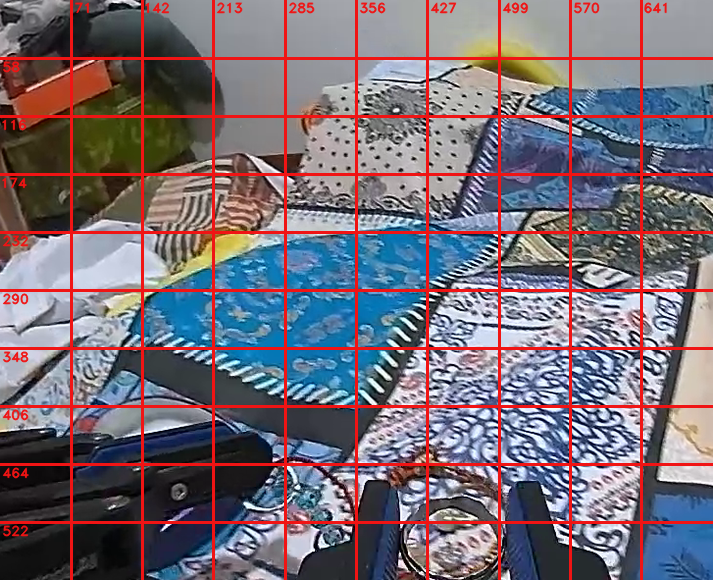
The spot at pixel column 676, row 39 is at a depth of 123 centimeters.
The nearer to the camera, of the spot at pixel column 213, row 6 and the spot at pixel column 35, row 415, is the spot at pixel column 35, row 415.
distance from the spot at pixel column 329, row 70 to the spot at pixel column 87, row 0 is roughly 76 centimeters
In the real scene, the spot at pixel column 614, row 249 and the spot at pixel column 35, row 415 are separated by 49 centimeters, point to point.
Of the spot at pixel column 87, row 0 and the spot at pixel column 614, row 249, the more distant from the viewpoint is the spot at pixel column 87, row 0.
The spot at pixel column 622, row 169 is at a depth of 66 centimeters.
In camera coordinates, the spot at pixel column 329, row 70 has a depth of 164 centimeters.
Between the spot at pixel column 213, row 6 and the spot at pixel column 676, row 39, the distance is 128 centimeters.
